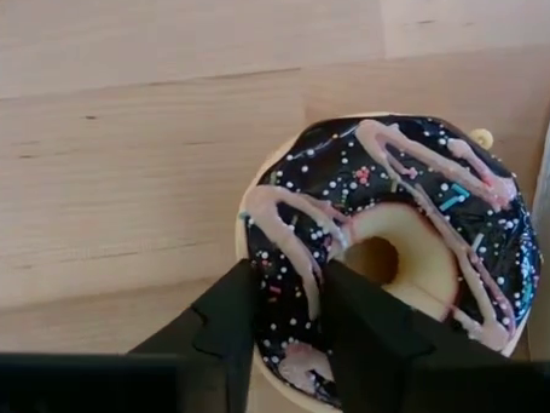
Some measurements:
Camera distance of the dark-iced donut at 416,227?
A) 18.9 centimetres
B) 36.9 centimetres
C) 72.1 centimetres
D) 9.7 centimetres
D)
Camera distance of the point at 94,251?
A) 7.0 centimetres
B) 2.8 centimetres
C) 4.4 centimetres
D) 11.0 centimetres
D)
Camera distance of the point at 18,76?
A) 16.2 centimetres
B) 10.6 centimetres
B)
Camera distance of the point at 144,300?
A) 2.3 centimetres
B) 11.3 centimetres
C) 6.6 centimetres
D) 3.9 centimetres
B)
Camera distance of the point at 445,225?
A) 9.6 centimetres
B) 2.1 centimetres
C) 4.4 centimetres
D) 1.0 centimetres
A)
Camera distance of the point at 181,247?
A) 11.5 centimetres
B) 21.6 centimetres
A)
